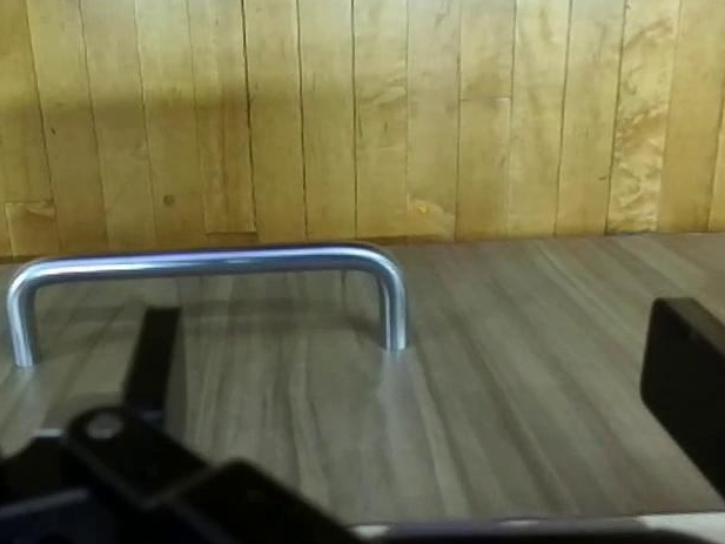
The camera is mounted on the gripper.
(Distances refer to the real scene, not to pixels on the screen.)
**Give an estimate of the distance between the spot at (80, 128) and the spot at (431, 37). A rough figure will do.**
Estimated: 0.42 meters.

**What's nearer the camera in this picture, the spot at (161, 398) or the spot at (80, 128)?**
The spot at (161, 398), I think.

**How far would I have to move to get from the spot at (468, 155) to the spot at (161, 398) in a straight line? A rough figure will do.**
The distance is about 0.93 meters.

